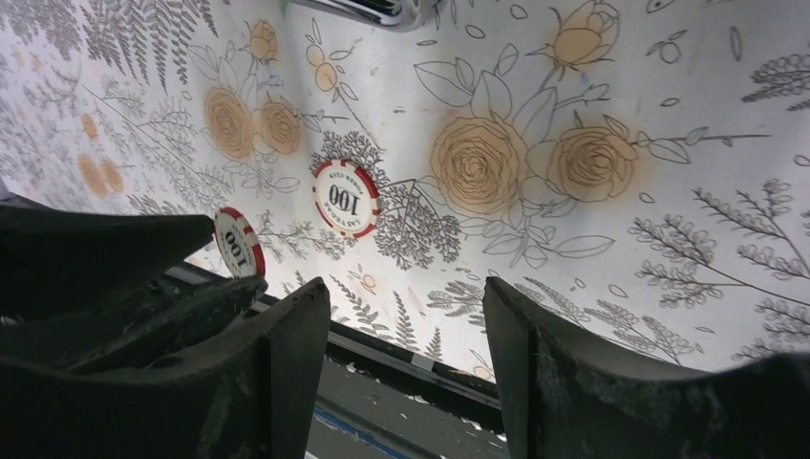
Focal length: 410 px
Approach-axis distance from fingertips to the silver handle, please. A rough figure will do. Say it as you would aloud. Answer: Three inches
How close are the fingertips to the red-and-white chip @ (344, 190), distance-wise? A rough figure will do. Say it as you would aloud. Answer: Three inches
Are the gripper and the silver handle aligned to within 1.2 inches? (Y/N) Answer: N
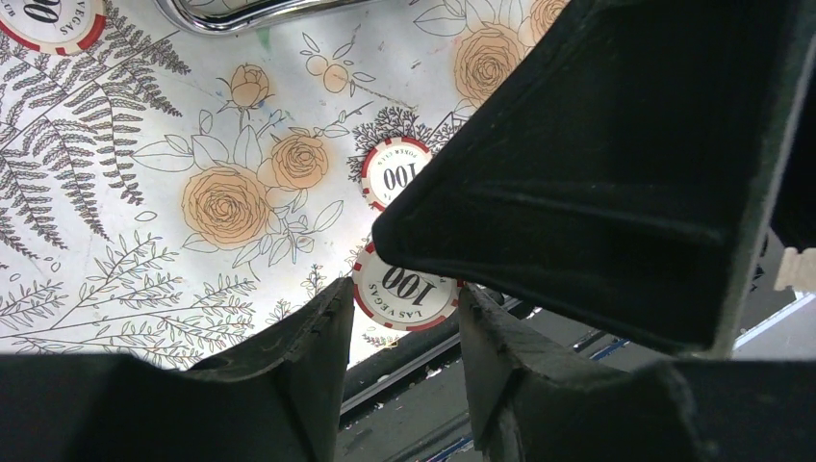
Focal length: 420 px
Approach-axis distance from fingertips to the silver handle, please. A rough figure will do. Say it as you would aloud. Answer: Four inches
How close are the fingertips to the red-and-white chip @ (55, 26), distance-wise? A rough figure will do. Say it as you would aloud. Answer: Seven inches
